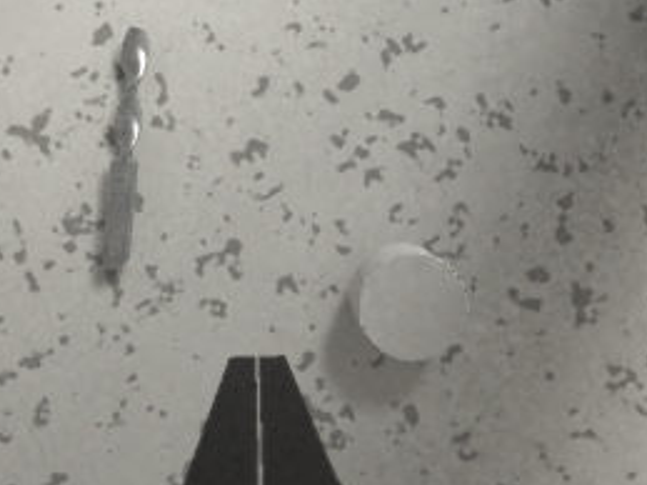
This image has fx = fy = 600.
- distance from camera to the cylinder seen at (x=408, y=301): 24.4 cm
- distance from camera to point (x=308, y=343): 26.5 cm
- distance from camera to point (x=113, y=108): 23.9 cm
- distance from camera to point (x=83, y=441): 26.2 cm
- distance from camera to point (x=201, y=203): 25.0 cm
